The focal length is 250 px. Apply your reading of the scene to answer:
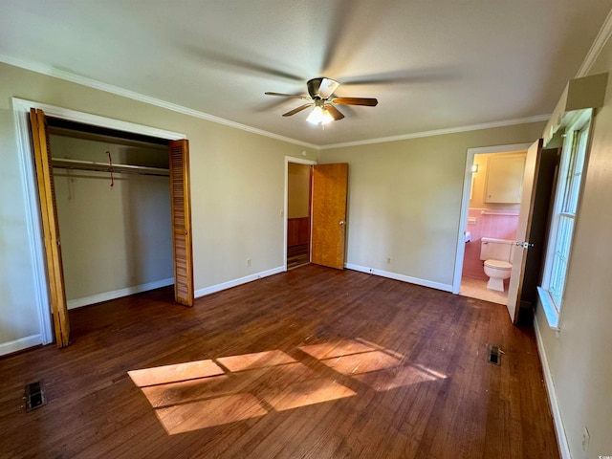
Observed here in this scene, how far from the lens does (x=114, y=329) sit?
2635mm

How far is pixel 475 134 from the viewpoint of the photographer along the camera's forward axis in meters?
3.47

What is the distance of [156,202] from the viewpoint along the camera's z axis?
377cm

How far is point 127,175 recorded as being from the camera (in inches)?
136

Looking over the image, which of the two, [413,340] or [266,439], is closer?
[266,439]

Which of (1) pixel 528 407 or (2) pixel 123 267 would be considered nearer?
(1) pixel 528 407

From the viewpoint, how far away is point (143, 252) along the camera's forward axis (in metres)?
3.70

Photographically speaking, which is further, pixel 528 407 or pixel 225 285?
pixel 225 285

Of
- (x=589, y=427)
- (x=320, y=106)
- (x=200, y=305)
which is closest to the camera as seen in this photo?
(x=589, y=427)

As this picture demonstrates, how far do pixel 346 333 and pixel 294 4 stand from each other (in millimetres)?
2692

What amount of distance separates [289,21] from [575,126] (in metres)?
2.54

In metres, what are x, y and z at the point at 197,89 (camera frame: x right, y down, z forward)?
(-1.07, -1.39, 2.52)

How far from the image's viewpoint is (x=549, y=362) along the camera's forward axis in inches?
78.5

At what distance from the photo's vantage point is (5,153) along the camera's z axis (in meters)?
2.07

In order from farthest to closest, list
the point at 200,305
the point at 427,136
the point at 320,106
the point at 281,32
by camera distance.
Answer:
the point at 427,136 → the point at 200,305 → the point at 320,106 → the point at 281,32

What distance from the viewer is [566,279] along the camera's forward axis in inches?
70.4

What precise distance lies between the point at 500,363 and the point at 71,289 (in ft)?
15.1

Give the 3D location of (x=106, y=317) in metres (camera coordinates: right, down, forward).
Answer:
(-2.25, 1.00, 2.87)

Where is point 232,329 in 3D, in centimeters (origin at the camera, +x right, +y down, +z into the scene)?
(-78, 106, 270)

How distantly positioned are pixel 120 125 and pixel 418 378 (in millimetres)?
3621

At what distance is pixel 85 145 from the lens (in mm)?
3070

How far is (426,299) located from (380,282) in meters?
0.81

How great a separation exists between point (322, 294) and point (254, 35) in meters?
3.05
